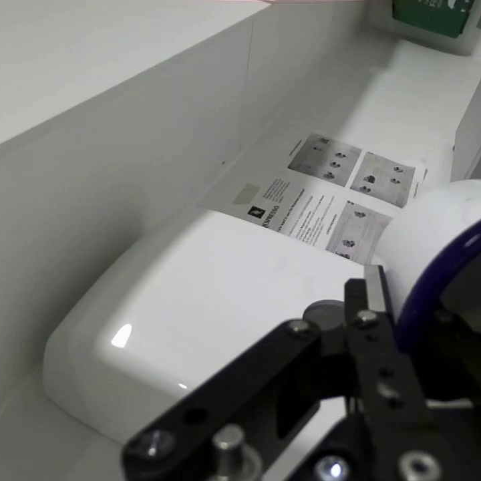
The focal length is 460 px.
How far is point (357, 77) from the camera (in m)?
1.324
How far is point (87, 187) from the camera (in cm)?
44.0
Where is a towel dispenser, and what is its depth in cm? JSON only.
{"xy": [206, 294], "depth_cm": 44.9}
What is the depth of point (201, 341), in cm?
41.1
